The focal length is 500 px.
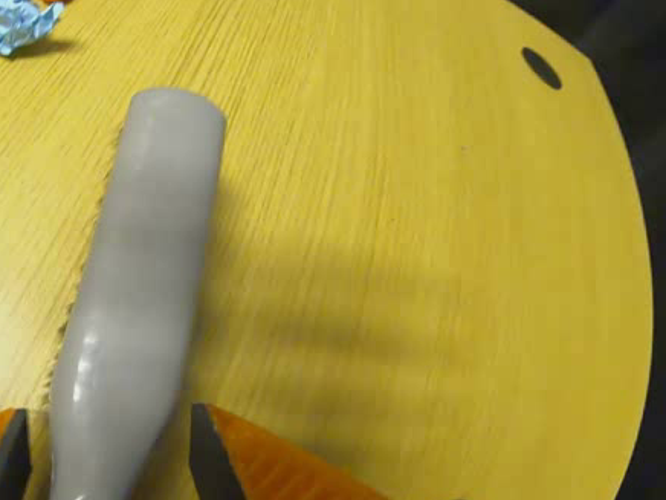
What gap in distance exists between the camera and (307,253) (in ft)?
0.76

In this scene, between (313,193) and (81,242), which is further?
(313,193)

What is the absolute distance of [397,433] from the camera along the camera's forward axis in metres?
0.23

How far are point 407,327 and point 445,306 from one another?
3.1 centimetres

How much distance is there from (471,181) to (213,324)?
0.661ft

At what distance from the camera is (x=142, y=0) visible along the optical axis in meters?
0.25

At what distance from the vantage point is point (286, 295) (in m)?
0.22

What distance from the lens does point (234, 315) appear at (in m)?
0.20

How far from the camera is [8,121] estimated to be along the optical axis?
7.04 inches

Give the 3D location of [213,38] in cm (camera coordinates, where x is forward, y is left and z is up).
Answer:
(25.7, 5.7, 13.4)

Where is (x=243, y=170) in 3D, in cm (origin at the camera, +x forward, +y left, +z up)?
(23.0, 4.0, 4.2)

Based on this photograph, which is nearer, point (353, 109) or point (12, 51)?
point (12, 51)

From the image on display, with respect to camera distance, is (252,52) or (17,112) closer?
(17,112)

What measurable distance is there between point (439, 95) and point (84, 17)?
23.7 cm

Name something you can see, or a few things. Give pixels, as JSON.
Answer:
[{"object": "grey broom", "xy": [138, 268]}]

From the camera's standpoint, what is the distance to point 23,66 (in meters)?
0.19

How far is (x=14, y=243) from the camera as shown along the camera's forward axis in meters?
0.16

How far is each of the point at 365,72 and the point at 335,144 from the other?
0.08 m
